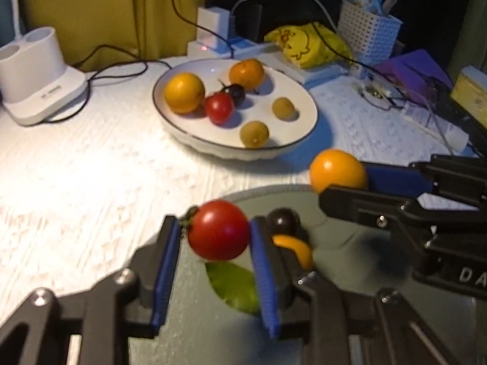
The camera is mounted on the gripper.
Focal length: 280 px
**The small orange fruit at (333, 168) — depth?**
Roughly 14 centimetres

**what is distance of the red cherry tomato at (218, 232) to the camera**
Roughly 11 centimetres

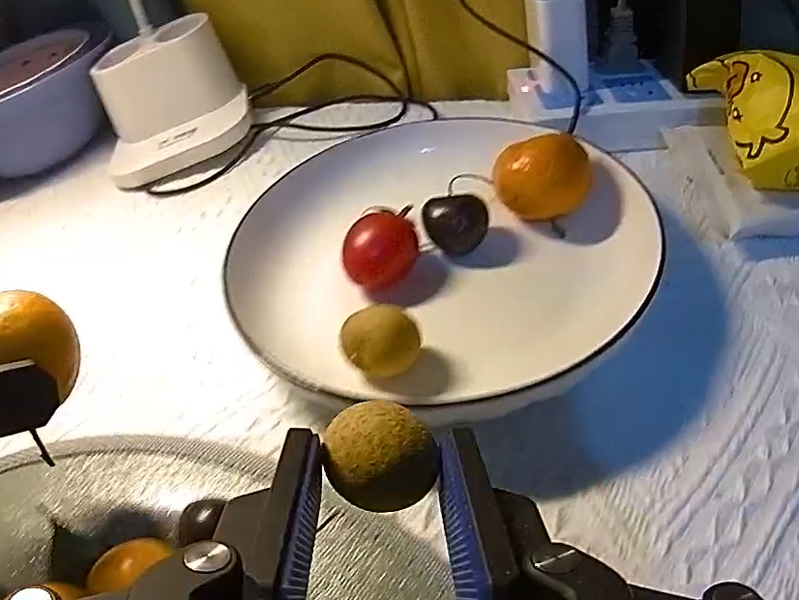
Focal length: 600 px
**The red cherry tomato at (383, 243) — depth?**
Roughly 23 centimetres

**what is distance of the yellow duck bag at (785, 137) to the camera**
Roughly 21 centimetres

